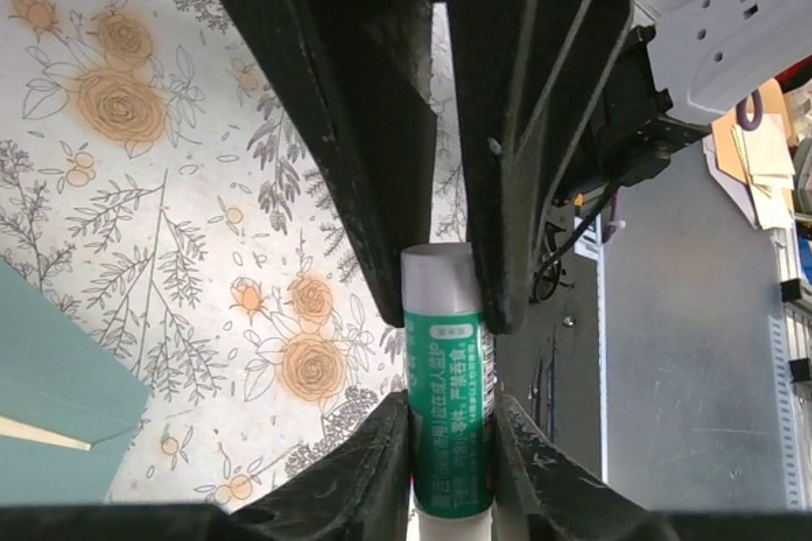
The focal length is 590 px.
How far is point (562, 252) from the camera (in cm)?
47.2
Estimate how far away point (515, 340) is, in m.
0.454
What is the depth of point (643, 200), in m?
0.614
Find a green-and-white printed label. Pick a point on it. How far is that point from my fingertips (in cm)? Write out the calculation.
Where the fingertips would meet: at (452, 408), depth: about 14.9 cm
Green-and-white printed label: at (448, 340), depth: about 12.1 cm
Ahead = object depth - fingertip depth = 12.1 - 14.9 = -2.8 cm
Right of the fingertips: about 0.0 cm
Down from the fingertips: about -1.7 cm
Distance = sqrt(ahead^2 + right^2 + down^2) = sqrt((-2.8)^2 + 0.0^2 + (-1.7)^2) = 3.3 cm
